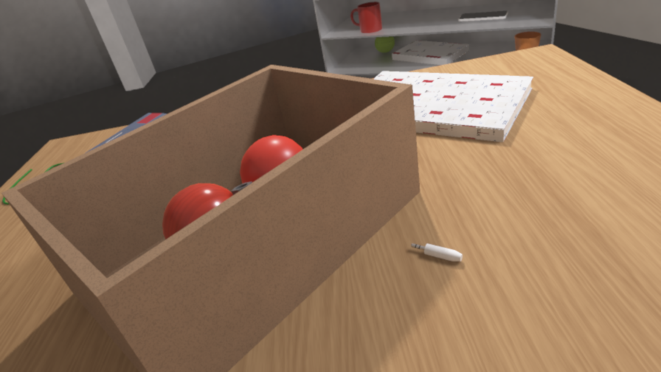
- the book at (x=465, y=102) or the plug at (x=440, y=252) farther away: The book.
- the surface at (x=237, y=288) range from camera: 30 cm.
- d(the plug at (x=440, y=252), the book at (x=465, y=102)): 28 cm.
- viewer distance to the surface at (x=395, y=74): 71 cm.
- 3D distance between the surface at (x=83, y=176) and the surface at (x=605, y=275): 44 cm.
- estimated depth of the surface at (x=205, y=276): 28 cm.
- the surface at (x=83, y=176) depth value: 39 cm.
